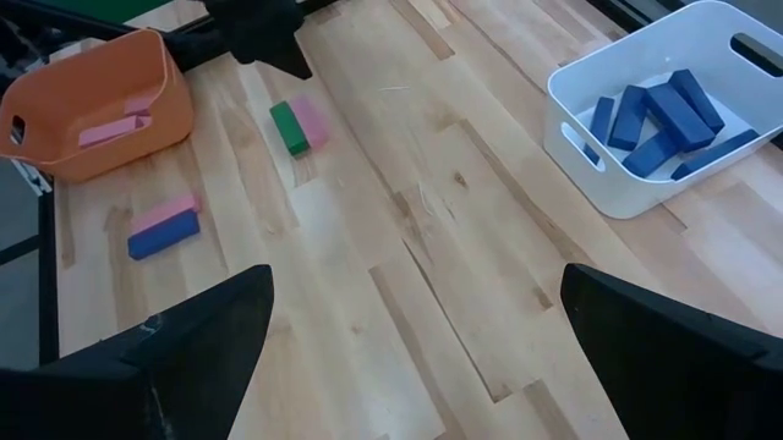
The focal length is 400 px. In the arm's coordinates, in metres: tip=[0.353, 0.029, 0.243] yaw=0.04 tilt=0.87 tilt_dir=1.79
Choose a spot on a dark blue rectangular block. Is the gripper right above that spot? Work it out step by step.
Dark blue rectangular block: pixel (631, 111)
Spot straight below the gripper: (463, 382)
Offset right in the picture: about 0.190 m
Offset up in the picture: about 0.250 m
Picture right, in the arm's axes = (cos(yaw), sin(yaw)) = (cos(0.04), sin(0.04)) = (0.999, 0.040)
Picture up, in the arm's axes = (-sin(yaw), cos(yaw)) = (-0.040, 0.999)
Move = offset right * picture right + offset up * picture up = 0.190 * (0.999, 0.040) + 0.250 * (-0.040, 0.999) = (0.180, 0.257) m
Target = tip + move = (0.353, 0.029) + (0.180, 0.257) = (0.533, 0.286) m
Length of the move = sqrt(0.180^2 + 0.257^2) = 0.314 m
Lined up (within 0.02 m)? 0.314 >= 0.02, so no
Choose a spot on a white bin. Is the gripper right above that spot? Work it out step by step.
White bin: pixel (683, 42)
Spot straight below the gripper: (463, 382)
Offset right in the picture: about 0.243 m
Offset up in the picture: about 0.306 m
Picture right, in the arm's axes = (cos(yaw), sin(yaw)) = (cos(0.04), sin(0.04)) = (0.999, 0.040)
Picture up, in the arm's axes = (-sin(yaw), cos(yaw)) = (-0.040, 0.999)
Move = offset right * picture right + offset up * picture up = 0.243 * (0.999, 0.040) + 0.306 * (-0.040, 0.999) = (0.231, 0.315) m
Target = tip + move = (0.353, 0.029) + (0.231, 0.315) = (0.584, 0.344) m
Length of the move = sqrt(0.231^2 + 0.315^2) = 0.391 m
Lined up (within 0.02 m)? 0.391 >= 0.02, so no
